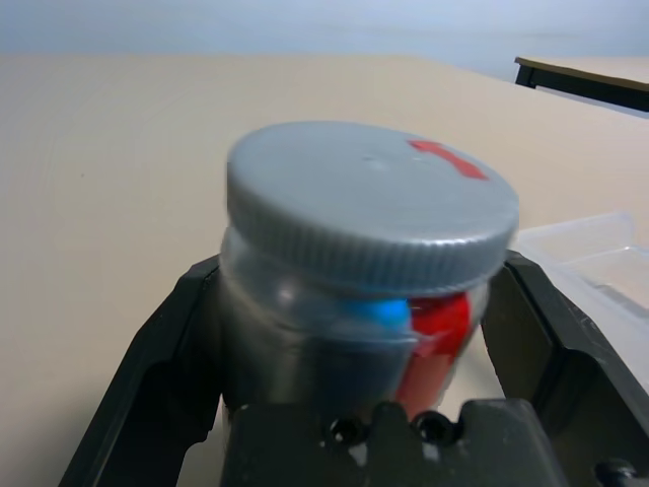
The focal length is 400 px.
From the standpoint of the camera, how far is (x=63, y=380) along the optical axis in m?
0.163

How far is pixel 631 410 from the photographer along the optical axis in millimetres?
64

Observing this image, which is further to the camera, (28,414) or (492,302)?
(28,414)

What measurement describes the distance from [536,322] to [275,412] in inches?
2.25

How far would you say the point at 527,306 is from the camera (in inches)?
3.46

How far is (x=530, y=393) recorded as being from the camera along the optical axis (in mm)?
85

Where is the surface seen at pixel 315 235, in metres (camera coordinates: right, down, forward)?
(-0.002, -0.002, 0.071)

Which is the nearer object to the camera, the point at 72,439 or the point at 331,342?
the point at 331,342

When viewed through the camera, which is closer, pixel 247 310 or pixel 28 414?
pixel 247 310

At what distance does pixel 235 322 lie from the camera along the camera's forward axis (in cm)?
9.0

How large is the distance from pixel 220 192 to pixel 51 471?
22.1 centimetres

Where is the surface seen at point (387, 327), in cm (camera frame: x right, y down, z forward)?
(1.1, 1.6, 7.7)

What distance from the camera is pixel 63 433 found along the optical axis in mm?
146

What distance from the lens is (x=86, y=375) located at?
0.547 feet

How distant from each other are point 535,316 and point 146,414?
81 millimetres

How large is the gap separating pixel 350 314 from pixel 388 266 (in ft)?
0.041

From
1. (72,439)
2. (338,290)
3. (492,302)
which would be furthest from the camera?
(72,439)

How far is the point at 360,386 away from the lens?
8.1cm

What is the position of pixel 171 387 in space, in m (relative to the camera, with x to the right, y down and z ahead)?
(-0.031, 0.028, 0.079)

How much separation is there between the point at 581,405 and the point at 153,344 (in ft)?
0.274

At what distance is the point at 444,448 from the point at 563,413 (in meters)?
0.037

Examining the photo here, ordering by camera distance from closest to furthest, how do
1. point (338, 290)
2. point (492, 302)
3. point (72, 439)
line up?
1. point (338, 290)
2. point (492, 302)
3. point (72, 439)

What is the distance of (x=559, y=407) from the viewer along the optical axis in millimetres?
79
